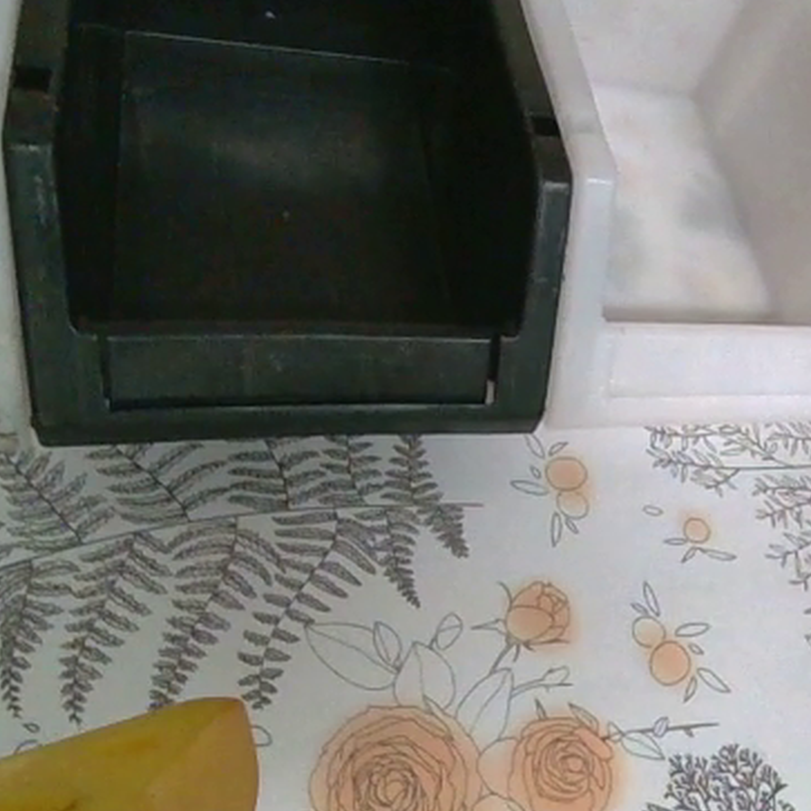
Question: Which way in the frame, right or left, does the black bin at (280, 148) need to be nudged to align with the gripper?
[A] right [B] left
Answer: A

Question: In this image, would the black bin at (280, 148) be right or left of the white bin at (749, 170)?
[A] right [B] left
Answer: B

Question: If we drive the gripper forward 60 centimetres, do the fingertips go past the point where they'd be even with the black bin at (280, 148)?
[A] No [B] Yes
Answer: B

